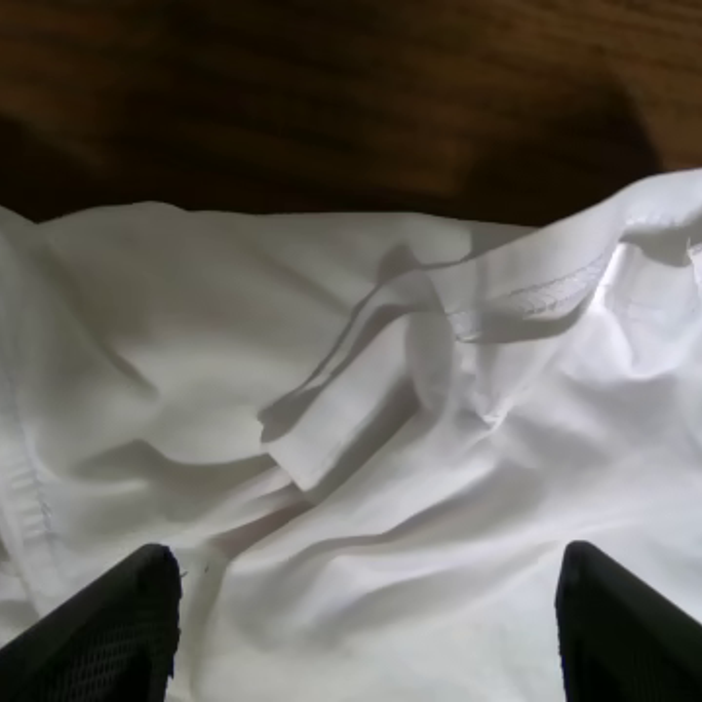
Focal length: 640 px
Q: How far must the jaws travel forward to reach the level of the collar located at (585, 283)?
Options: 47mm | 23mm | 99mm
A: 99mm
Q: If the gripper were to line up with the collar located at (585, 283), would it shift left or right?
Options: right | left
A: right
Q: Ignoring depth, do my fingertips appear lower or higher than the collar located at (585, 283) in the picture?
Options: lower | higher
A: lower
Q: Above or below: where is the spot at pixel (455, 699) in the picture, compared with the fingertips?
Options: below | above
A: below
